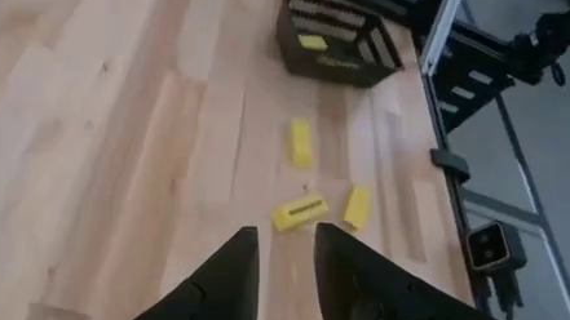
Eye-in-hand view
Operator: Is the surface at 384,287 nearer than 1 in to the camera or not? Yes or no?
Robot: No.
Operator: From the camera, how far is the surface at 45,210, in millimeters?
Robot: Approx. 307 mm.
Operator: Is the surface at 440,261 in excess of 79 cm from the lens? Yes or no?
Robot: No.
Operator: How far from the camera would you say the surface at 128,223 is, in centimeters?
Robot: Approx. 33.0 cm.
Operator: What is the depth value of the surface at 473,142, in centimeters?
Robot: Approx. 237.5 cm.
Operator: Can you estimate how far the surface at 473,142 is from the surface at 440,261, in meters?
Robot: Approx. 2.107 m.
